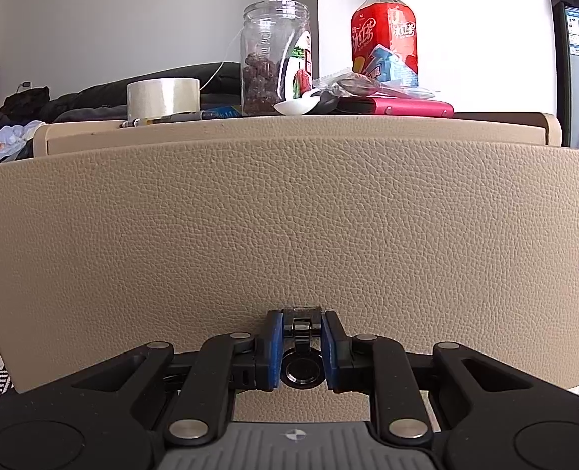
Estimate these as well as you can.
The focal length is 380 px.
What's the camera's distance to the spot at (383, 32) (inches)? 16.9 inches.
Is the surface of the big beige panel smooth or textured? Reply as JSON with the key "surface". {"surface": "textured"}
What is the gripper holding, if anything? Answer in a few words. Nothing that can be seen
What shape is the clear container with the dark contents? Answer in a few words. Roughly cylindrical
depth from camera for pixel (15, 104)
[inches] 83.1 inches.
How far is it from the tape roll at (163, 95) over to the spot at (383, 32) (inches)? 11.4 inches.
